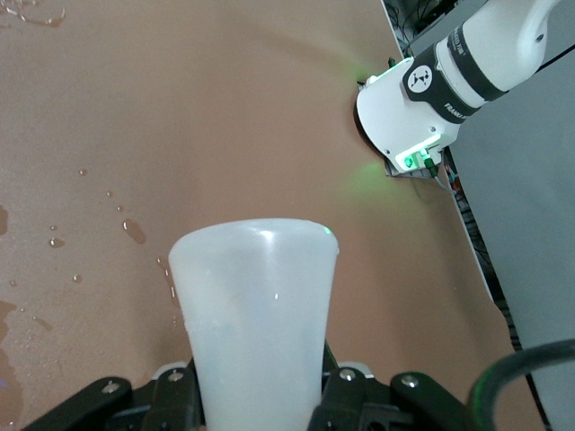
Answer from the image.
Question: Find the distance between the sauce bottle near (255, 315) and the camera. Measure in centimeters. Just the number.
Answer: 11.7

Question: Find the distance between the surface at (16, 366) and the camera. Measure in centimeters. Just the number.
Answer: 23.4

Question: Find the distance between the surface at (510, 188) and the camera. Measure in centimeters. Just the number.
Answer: 115.7

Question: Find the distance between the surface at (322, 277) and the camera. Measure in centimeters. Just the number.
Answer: 13.2

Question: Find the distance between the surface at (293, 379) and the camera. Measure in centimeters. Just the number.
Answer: 11.9

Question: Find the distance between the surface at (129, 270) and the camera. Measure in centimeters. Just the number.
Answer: 29.6

